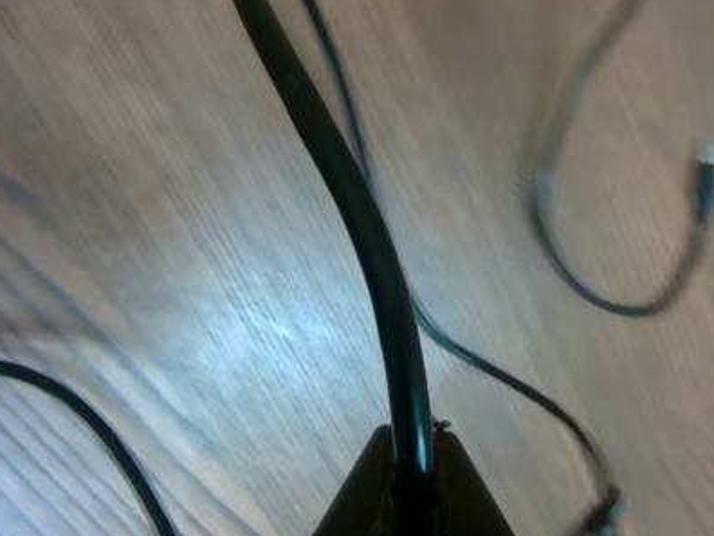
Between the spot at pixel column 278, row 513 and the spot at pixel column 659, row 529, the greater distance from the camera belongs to the spot at pixel column 659, row 529.
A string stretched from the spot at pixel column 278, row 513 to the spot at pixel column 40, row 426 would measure 9.9 centimetres.
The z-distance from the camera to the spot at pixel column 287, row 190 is 24.2 centimetres.
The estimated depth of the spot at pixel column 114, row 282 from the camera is 22.4 centimetres.
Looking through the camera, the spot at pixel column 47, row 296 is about 21.6 centimetres away.
